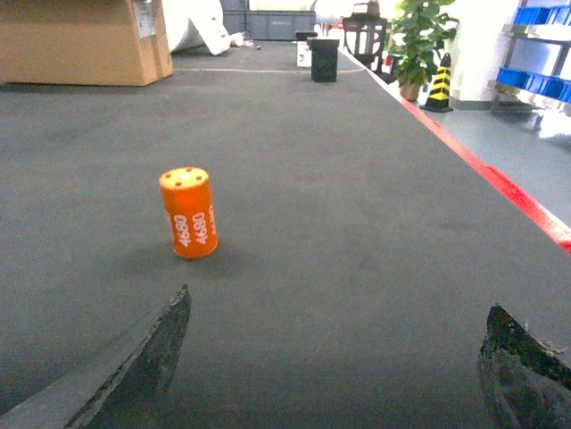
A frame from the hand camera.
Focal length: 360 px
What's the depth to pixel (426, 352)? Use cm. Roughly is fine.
28
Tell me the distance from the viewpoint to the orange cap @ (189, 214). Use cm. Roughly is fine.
33
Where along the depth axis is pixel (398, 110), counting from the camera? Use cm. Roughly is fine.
91
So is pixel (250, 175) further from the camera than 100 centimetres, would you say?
no
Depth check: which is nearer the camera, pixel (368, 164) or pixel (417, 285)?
pixel (417, 285)
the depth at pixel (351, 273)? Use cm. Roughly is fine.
35
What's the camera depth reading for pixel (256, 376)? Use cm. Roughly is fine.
26
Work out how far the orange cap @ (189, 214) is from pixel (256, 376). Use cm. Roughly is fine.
16
